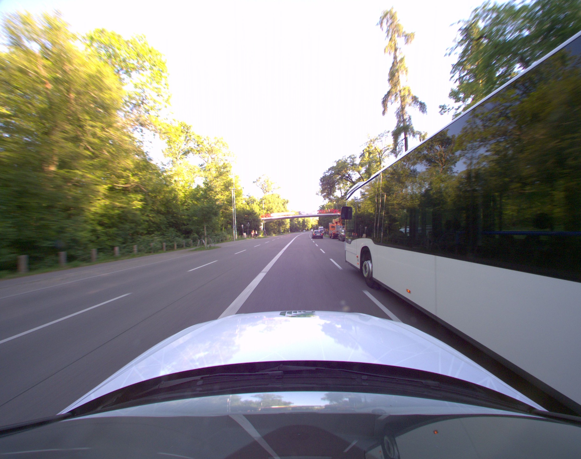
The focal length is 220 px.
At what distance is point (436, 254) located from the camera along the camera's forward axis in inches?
112

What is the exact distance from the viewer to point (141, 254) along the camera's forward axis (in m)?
16.1

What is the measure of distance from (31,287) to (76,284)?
4.16ft

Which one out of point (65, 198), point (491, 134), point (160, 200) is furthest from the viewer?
point (160, 200)

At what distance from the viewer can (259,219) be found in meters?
58.0

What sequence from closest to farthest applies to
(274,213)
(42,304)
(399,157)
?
(399,157)
(42,304)
(274,213)

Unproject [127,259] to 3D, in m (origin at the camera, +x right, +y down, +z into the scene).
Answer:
(-10.71, 2.00, 13.90)

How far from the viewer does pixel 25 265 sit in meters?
10.7

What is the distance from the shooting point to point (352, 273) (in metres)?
7.48

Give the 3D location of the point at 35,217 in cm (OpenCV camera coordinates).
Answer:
(-1136, -45, 955)

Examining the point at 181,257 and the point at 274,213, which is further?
the point at 274,213

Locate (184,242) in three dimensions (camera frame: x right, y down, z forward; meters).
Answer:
(-11.29, 1.44, 22.28)

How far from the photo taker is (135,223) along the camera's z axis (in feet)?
55.8

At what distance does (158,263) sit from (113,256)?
6.71 metres

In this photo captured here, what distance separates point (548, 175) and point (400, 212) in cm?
234

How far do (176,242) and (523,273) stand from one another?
23941 millimetres

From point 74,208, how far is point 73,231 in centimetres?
374

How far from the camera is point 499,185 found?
14.7 feet

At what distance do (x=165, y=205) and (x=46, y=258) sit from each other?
14.4 metres

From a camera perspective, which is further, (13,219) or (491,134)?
(13,219)

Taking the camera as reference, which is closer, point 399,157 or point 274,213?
point 399,157

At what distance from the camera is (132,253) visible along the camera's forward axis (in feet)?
51.3

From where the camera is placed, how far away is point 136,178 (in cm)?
1742
